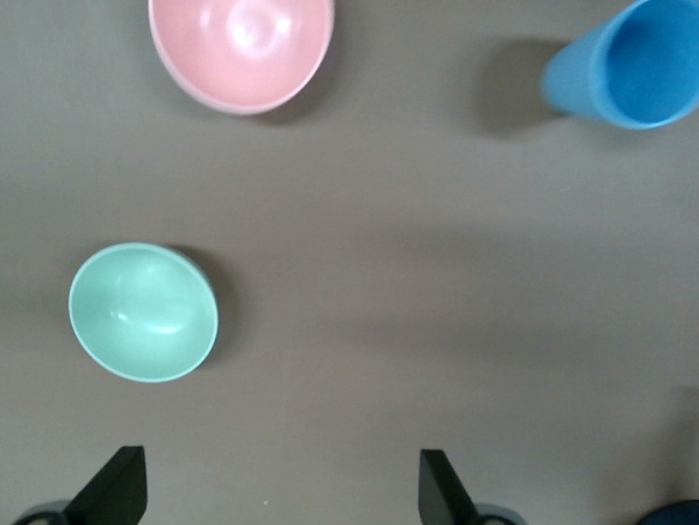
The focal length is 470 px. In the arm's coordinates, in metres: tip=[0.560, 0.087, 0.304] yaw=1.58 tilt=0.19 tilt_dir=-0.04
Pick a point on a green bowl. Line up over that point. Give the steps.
Green bowl: at (142, 300)
Where the gripper would land: (305, 256)
Gap right in the picture ≈ -0.165 m
Gap up in the picture ≈ -0.042 m
Picture right, in the arm's axes = (cos(yaw), sin(yaw)) = (cos(1.58), sin(1.58)) = (-0.009, 1.000)
Picture up, in the arm's axes = (-sin(yaw), cos(yaw)) = (-1.000, -0.009)
Move = gap right × picture right + gap up × picture up = -0.165 × (-0.009, 1.000) + (-0.042) × (-1.000, -0.009) = (0.043, -0.165) m
Goal = tip + move = (0.560, 0.087) + (0.043, -0.165) = (0.603, -0.078) m
Distance to move = √(0.043² + (-0.165)²) = 0.171 m
Lined up already (within 0.02 m)? 0.171 ≥ 0.02, so no
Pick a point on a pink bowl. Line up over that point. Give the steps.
Pink bowl: at (240, 54)
Where the gripper would land: (305, 256)
Gap right in the picture ≈ -0.049 m
Gap up in the picture ≈ 0.178 m
Picture right, in the arm's axes = (cos(yaw), sin(yaw)) = (cos(1.58), sin(1.58)) = (-0.009, 1.000)
Picture up, in the arm's axes = (-sin(yaw), cos(yaw)) = (-1.000, -0.009)
Move = gap right × picture right + gap up × picture up = -0.049 × (-0.009, 1.000) + 0.178 × (-1.000, -0.009) = (-0.178, -0.051) m
Goal = tip + move = (0.560, 0.087) + (-0.178, -0.051) = (0.382, 0.036) m
Distance to move = √((-0.178)² + (-0.051)²) = 0.185 m
Lined up already (within 0.02 m)? 0.185 ≥ 0.02, so no
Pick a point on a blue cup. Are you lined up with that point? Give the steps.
Blue cup: at (628, 75)
Where the gripper would land: (305, 256)
Gap right in the picture ≈ 0.268 m
Gap up in the picture ≈ 0.157 m
Picture right, in the arm's axes = (cos(yaw), sin(yaw)) = (cos(1.58), sin(1.58)) = (-0.009, 1.000)
Picture up, in the arm's axes = (-sin(yaw), cos(yaw)) = (-1.000, -0.009)
Move = gap right × picture right + gap up × picture up = 0.268 × (-0.009, 1.000) + 0.157 × (-1.000, -0.009) = (-0.159, 0.267) m
Goal = tip + move = (0.560, 0.087) + (-0.159, 0.267) = (0.401, 0.354) m
Distance to move = √((-0.159)² + 0.267²) = 0.311 m
Lined up (within 0.02 m)? 0.311 ≥ 0.02, so no
